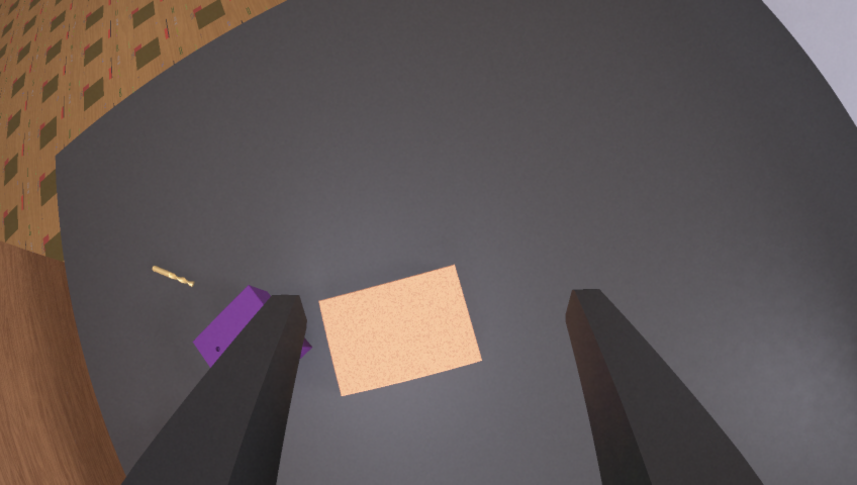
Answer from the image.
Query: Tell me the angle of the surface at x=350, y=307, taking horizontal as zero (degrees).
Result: Roughly 0°.
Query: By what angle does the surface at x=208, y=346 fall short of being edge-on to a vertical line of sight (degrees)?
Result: Roughly 90°.
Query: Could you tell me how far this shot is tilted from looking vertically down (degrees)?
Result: Roughly 15°.
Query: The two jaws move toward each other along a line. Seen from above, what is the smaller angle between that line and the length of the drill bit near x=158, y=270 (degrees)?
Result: Roughly 16°.
